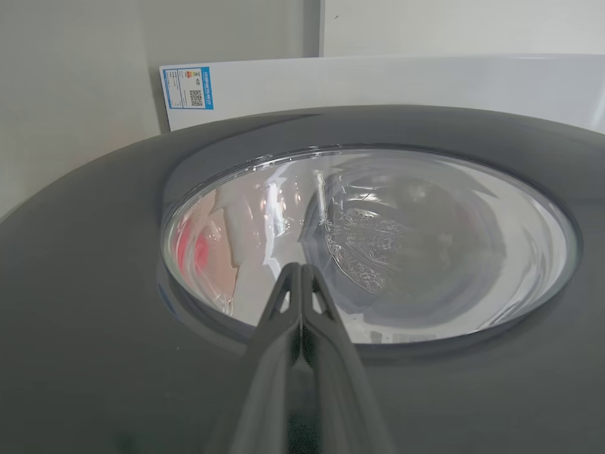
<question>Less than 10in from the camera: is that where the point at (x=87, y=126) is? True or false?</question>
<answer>false</answer>
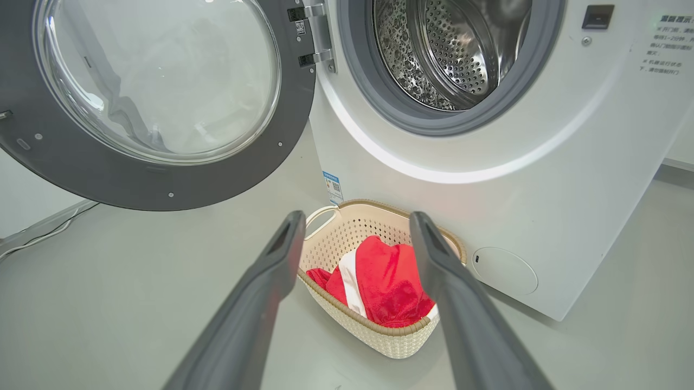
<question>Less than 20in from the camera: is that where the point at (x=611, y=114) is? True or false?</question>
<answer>true</answer>
